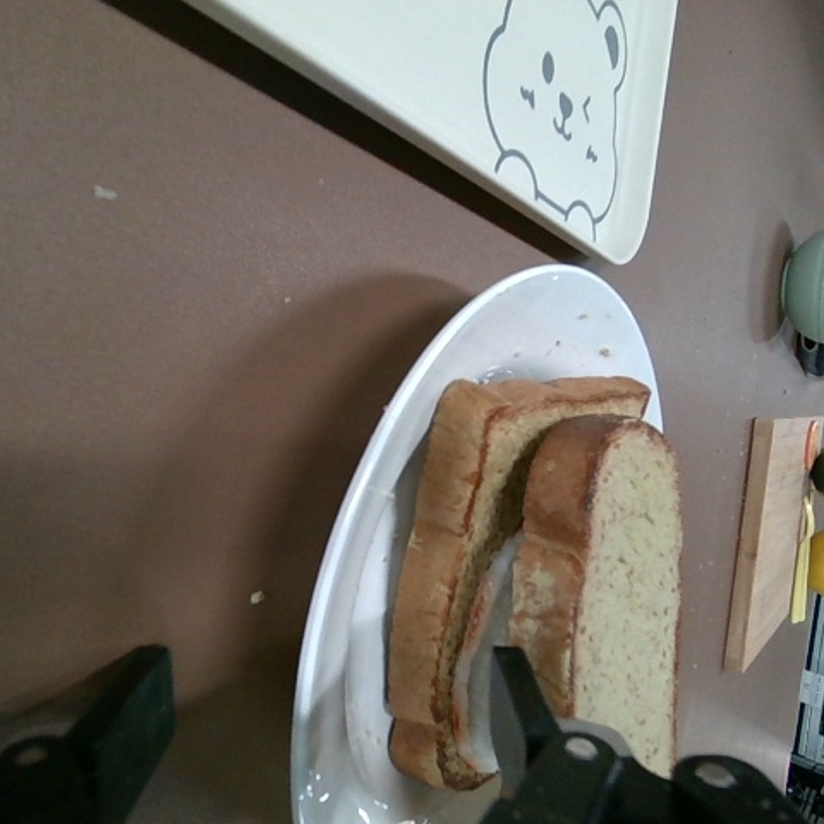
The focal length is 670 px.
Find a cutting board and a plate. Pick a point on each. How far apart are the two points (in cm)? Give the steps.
Cutting board: pixel (776, 481), depth: about 64.2 cm
Plate: pixel (551, 321), depth: about 21.5 cm
Offset in the image plane: about 34.8 cm
Depth offset = 64.2 - 21.5 = 42.7 cm
Total distance = sqrt(offset in the image plane^2 + depth offset^2) = sqrt(34.8^2 + 42.7^2) = 55.1 cm
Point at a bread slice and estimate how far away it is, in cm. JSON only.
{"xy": [488, 430], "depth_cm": 17.2}
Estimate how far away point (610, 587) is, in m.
0.18
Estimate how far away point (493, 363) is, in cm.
20.2
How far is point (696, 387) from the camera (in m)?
0.45
